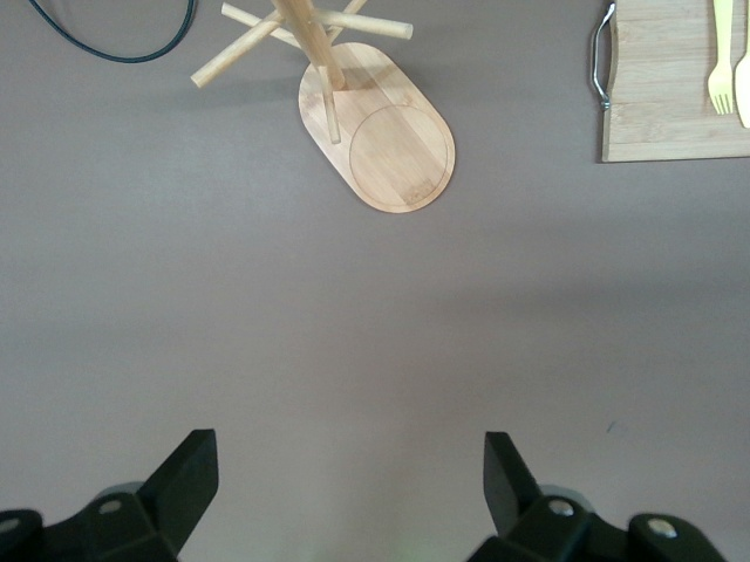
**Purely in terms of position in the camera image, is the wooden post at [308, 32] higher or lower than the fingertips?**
higher

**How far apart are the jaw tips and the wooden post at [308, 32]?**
12.6 inches

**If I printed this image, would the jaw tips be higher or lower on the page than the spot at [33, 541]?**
higher

